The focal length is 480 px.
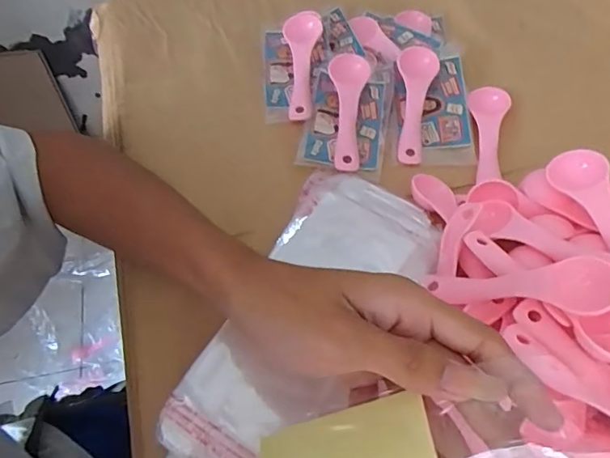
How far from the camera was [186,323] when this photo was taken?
0.31m

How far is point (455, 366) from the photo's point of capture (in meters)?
0.20

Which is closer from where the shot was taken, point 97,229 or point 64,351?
point 97,229

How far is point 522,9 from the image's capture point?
479 mm

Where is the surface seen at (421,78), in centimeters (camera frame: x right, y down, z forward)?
(10.2, -13.2, 41.8)

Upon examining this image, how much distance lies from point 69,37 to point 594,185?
1.09 meters

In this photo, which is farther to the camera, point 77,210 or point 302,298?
point 77,210

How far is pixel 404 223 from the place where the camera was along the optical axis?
13.61 inches

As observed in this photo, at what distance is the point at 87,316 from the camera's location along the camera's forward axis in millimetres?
1147

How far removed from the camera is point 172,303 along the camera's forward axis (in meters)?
0.32

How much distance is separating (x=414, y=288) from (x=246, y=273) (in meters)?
0.08

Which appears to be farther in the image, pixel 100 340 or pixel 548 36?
pixel 100 340

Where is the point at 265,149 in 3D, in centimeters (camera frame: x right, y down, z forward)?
(-3.8, -7.7, 45.9)

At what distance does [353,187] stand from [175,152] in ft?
0.62

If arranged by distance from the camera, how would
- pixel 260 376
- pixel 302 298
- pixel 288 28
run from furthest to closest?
1. pixel 288 28
2. pixel 260 376
3. pixel 302 298

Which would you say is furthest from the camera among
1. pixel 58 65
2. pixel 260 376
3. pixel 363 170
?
pixel 58 65

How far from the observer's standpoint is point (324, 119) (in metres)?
0.41

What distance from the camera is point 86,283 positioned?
1.16 meters

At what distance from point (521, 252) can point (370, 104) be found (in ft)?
0.59

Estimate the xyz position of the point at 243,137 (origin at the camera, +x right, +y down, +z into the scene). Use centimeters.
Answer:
(-5.9, -8.6, 45.4)

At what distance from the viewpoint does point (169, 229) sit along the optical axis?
26.9 centimetres

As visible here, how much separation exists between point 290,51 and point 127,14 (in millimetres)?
184

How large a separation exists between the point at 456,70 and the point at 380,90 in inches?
2.78
